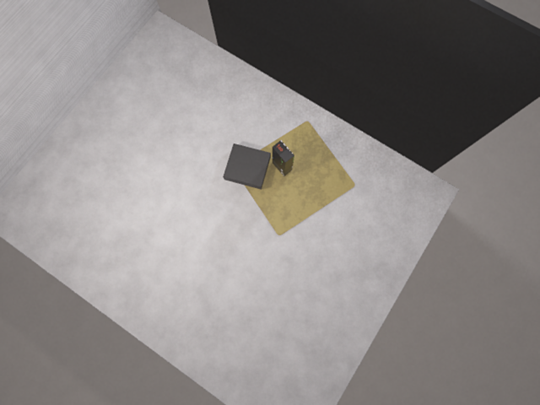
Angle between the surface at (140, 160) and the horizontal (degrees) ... 0 degrees
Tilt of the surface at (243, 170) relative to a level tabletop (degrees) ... 0 degrees
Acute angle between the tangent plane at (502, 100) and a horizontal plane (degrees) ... 90 degrees
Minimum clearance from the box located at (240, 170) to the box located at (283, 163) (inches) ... 0.3 in
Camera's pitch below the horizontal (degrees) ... 77 degrees
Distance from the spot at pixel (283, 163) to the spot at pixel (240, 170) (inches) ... 5.8 in
